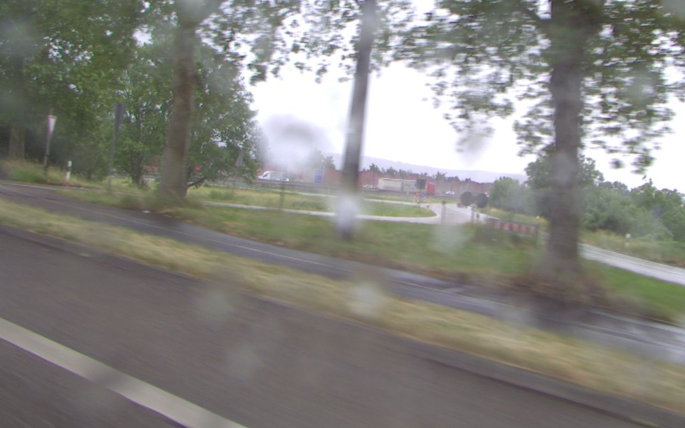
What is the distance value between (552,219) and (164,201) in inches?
406

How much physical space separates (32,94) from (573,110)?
1168 inches

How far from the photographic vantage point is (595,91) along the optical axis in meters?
15.9

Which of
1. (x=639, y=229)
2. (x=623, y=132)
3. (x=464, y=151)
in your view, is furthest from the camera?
(x=639, y=229)

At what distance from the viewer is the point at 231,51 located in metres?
18.2

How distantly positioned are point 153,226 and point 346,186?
4593 mm

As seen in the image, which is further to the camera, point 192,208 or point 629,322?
point 192,208

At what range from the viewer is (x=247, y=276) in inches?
296

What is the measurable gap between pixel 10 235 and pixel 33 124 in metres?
24.7

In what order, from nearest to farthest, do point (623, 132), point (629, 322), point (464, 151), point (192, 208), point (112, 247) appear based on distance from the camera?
point (629, 322) < point (112, 247) < point (623, 132) < point (464, 151) < point (192, 208)

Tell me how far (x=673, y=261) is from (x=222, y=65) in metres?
23.1

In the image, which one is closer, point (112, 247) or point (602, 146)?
point (112, 247)

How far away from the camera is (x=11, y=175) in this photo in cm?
2819

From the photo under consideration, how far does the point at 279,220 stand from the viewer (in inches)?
767

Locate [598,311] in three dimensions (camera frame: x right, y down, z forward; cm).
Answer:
(405, 149, 862)

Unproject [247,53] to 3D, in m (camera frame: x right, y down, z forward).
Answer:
(-3.32, -5.47, 20.52)

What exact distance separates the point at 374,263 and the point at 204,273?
4610 mm

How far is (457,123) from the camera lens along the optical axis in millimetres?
14180

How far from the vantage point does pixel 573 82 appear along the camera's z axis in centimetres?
948

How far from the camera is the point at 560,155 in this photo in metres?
9.42

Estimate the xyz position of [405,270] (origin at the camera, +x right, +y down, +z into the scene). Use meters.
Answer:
(1.24, 1.06, 11.04)

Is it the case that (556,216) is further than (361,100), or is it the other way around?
(361,100)

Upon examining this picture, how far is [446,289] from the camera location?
905cm
